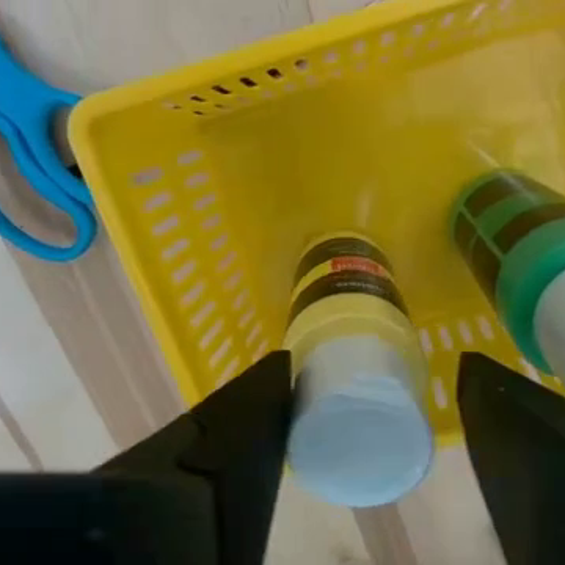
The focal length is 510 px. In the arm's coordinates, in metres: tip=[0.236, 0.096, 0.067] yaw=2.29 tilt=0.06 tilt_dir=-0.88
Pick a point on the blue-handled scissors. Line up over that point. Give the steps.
Blue-handled scissors: at (8, 102)
Spot straight below the gripper: (377, 372)
Gap right in the picture: about -0.117 m
Gap up in the picture: about 0.053 m
Picture right, in the arm's axes = (cos(yaw), sin(yaw)) = (cos(2.29), sin(2.29)) = (-0.659, 0.752)
Picture up, in the arm's axes = (-sin(yaw), cos(yaw)) = (-0.752, -0.659)
Move = gap right * picture right + gap up * picture up = -0.117 * (-0.659, 0.752) + 0.053 * (-0.752, -0.659) = (0.037, -0.123) m
Goal = tip + move = (0.236, 0.096) + (0.037, -0.123) = (0.273, -0.027) m
Length of the move = sqrt(0.037^2 + (-0.123)^2) = 0.128 m
Lined up before moving (within 0.02 m)? 0.128 >= 0.02, so no
